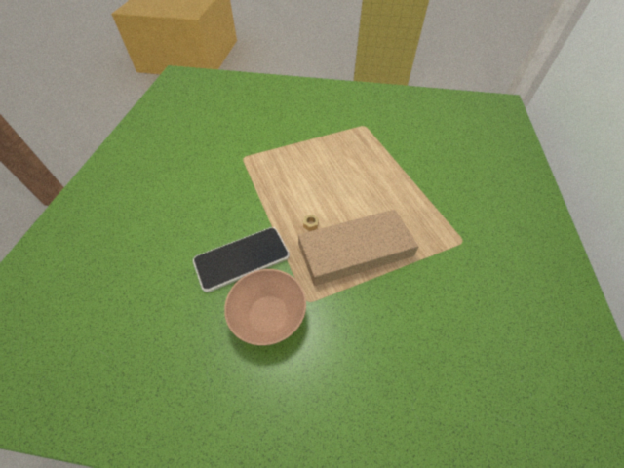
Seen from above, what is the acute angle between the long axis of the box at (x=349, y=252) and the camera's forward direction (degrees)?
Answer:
71 degrees
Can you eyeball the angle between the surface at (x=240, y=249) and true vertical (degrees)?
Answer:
90 degrees
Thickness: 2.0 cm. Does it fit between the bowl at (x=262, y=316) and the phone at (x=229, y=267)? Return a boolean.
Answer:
True
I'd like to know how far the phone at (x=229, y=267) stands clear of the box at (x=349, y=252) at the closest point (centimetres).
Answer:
2.0 cm
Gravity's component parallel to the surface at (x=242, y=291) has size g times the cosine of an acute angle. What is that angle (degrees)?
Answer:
35 degrees
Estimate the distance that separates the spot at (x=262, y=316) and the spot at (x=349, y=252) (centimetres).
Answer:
16.4 cm
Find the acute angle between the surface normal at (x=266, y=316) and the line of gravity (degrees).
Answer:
0 degrees
